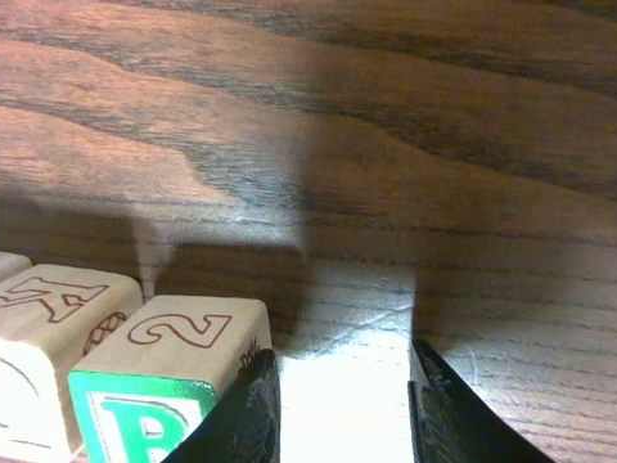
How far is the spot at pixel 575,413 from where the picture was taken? 93 mm
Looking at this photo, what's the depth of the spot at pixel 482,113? 77 mm
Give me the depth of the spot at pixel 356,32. 78 mm
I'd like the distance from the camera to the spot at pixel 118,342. 88 mm
